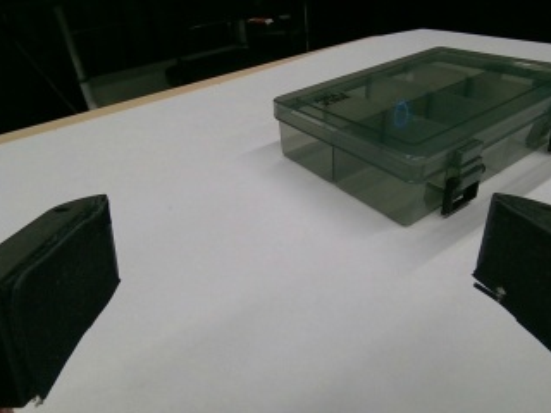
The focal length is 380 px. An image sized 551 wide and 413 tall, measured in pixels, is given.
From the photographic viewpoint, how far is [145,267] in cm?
21.0

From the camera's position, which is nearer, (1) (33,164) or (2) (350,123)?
(2) (350,123)

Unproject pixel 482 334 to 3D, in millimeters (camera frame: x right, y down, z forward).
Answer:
(88, 55, 159)

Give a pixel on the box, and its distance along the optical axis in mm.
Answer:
(438,110), 279 mm

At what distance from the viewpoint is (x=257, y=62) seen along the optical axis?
4.489 ft

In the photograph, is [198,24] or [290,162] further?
[198,24]

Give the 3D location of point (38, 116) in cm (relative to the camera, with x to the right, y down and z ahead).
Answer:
(-114.4, -43.7, 177.9)

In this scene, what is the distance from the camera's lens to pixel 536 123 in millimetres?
251

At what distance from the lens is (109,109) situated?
0.503 meters

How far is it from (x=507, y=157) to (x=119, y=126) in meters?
0.353

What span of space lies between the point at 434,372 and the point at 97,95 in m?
1.759

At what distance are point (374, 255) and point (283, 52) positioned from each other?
1655mm

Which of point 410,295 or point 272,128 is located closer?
point 410,295

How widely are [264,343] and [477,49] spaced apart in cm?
53.1

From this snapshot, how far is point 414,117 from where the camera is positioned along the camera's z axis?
239 millimetres

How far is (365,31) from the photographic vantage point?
1396mm

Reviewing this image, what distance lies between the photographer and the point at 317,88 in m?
0.298

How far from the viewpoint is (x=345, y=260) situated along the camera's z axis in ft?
0.663
